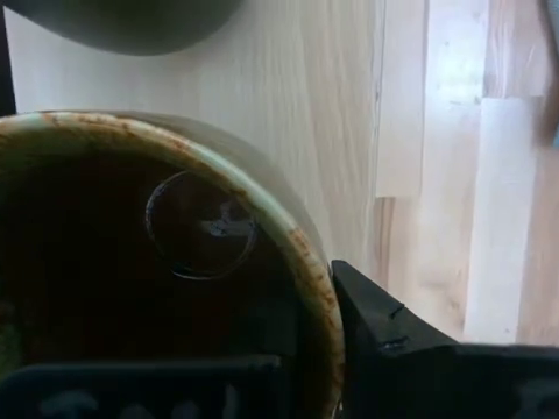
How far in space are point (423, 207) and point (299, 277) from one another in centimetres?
28.2

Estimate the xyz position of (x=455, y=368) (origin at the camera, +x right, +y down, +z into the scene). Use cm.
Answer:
(2.0, 1.8, 4.3)

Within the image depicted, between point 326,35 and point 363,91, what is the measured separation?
0.103ft

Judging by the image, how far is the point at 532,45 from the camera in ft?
0.966

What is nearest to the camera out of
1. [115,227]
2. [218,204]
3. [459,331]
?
[115,227]

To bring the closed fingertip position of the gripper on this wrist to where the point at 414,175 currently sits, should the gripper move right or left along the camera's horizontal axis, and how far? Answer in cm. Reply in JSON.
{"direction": "right", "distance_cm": 10.7}

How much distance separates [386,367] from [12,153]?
83mm

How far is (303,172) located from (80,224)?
104mm

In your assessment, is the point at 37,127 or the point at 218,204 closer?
the point at 37,127

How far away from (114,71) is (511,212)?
0.315 meters

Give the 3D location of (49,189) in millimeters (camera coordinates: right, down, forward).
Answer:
(-68, -6, 109)

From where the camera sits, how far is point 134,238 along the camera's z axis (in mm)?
163

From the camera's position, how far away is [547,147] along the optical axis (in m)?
0.306

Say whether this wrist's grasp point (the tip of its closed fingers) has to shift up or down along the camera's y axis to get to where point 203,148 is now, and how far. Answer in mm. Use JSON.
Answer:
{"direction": "up", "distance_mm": 30}

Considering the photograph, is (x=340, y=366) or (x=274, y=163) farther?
(x=274, y=163)

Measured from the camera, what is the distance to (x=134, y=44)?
14.1cm

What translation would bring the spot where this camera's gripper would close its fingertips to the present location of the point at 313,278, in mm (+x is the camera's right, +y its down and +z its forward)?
(0, -6, -37)

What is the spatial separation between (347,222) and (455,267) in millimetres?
190

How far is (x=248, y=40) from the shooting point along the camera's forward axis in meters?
0.182

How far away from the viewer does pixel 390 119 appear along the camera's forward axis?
31.9 cm

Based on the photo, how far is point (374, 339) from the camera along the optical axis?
65 mm

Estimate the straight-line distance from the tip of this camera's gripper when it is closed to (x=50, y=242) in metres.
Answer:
0.082

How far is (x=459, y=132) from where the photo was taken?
31.3cm

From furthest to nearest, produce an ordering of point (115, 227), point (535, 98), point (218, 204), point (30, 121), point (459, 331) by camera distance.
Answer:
point (459, 331), point (535, 98), point (218, 204), point (115, 227), point (30, 121)

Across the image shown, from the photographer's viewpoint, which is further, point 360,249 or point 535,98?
point 535,98

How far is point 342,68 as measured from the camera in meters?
0.180

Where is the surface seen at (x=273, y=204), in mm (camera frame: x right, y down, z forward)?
(-1, -1, 69)
